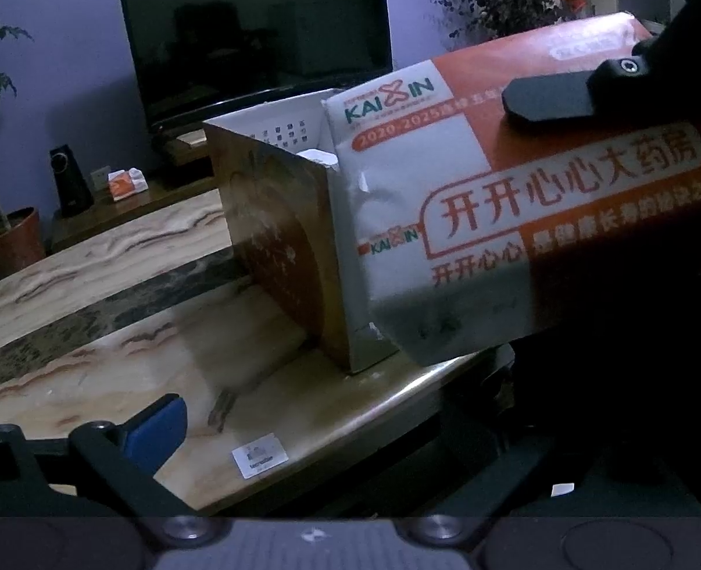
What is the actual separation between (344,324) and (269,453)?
0.14 meters

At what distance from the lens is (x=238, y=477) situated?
1.122ft

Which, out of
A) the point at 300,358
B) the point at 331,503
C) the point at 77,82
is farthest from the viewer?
the point at 77,82

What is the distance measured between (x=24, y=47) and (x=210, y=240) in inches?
52.76

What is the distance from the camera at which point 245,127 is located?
1.894 feet

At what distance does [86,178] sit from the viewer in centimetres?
149.6

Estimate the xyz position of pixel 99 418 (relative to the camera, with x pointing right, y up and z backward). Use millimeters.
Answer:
(-276, -147, -402)

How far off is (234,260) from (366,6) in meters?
1.53

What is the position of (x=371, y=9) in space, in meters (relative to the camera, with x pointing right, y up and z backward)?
(0.117, 1.215, -1.623)

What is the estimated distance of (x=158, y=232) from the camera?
0.78m

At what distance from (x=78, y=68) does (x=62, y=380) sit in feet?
4.75

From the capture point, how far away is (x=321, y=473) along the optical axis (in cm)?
37.3

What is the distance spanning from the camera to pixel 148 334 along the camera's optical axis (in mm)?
522

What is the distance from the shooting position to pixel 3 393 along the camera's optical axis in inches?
17.24

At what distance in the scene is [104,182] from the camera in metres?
1.54

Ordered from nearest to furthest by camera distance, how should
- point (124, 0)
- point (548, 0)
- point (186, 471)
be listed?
point (186, 471) < point (124, 0) < point (548, 0)

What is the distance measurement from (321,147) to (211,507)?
0.53 m

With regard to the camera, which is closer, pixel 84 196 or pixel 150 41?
pixel 150 41

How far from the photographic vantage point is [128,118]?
150.1cm

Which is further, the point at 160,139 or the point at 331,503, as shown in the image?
the point at 160,139

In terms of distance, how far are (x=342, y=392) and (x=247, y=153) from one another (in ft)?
0.86

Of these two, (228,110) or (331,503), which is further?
(228,110)

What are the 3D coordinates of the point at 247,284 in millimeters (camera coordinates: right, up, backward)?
(-144, 1, -596)
